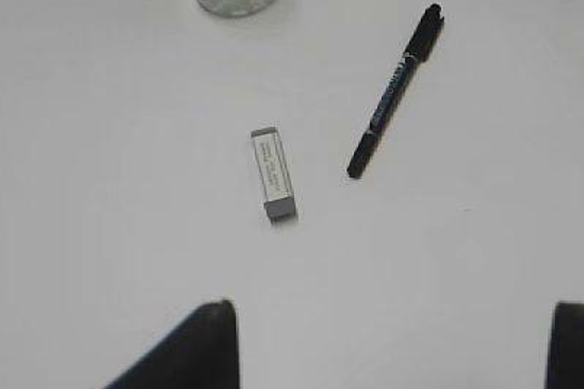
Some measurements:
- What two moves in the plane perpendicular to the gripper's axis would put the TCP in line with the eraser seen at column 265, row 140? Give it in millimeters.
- It's 67mm to the left and 52mm down.
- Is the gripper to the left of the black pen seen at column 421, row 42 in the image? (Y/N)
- Y
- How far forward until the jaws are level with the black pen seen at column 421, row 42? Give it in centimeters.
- Around 32.9cm forward.
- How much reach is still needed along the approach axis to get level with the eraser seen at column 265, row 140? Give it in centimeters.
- About 27.1cm, forward only.
